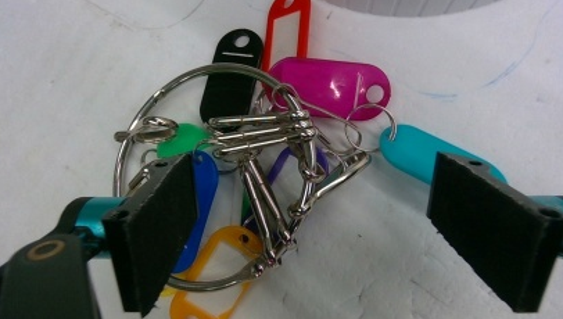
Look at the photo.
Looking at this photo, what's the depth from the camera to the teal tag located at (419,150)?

That's 109 mm.

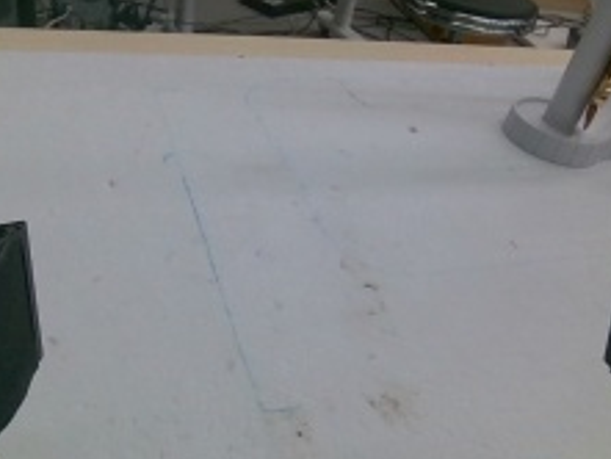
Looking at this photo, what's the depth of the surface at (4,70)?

That's 325 mm.

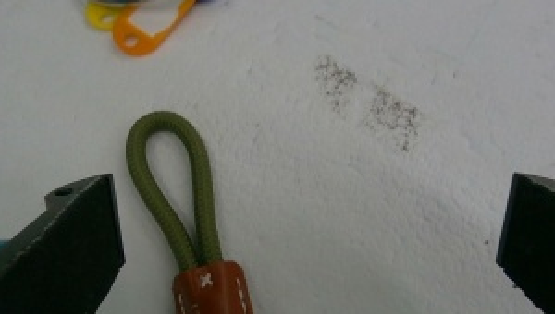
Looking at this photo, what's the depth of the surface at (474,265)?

That's 138 mm.

